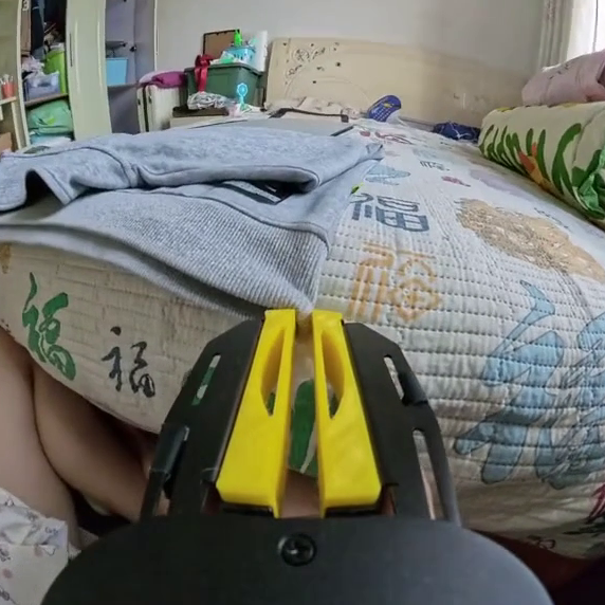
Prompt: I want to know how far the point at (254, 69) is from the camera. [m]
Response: 2.75

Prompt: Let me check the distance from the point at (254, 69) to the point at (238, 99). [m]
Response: 0.53

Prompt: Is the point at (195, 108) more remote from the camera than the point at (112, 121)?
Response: no

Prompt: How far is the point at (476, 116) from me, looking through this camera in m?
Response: 2.53

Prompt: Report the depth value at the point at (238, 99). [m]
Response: 2.66

